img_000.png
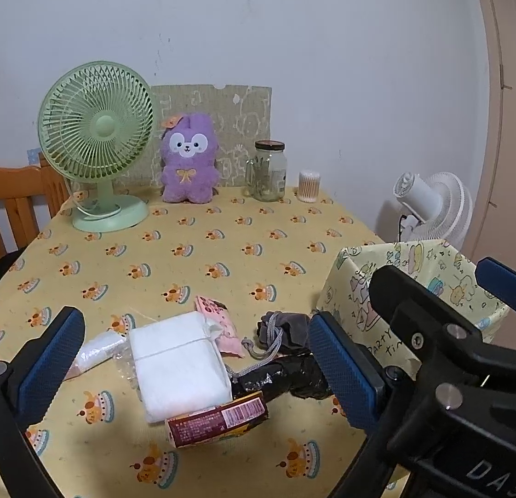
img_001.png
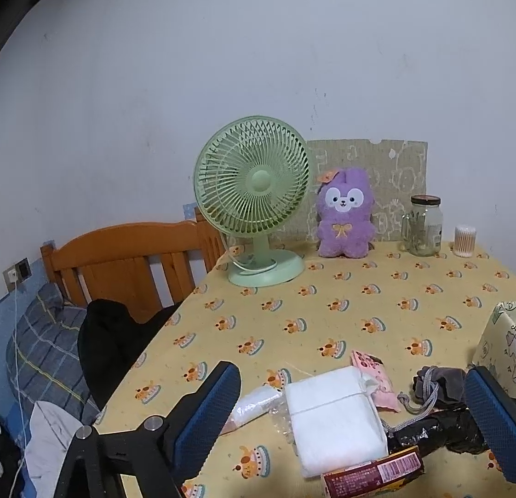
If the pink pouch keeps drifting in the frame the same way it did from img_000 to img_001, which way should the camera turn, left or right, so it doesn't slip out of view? Right
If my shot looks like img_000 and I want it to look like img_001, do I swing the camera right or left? Left
